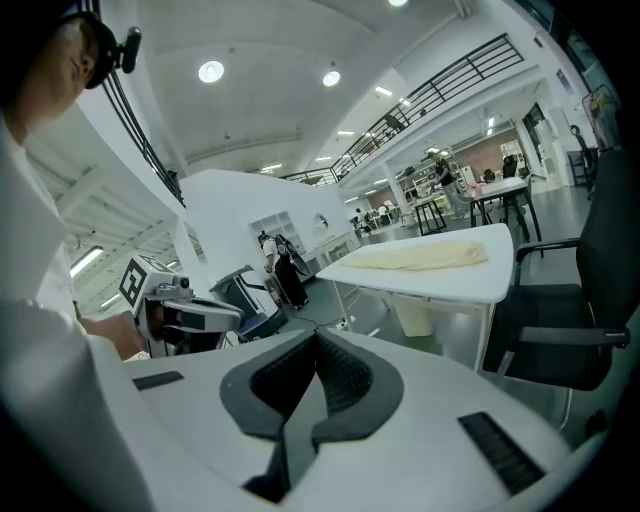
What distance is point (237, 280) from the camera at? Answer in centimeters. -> 197 centimeters
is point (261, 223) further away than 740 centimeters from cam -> No
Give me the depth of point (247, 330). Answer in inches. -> 68 inches
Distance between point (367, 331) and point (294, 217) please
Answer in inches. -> 125 inches
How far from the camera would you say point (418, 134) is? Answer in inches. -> 127 inches
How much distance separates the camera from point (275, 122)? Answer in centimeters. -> 500 centimeters
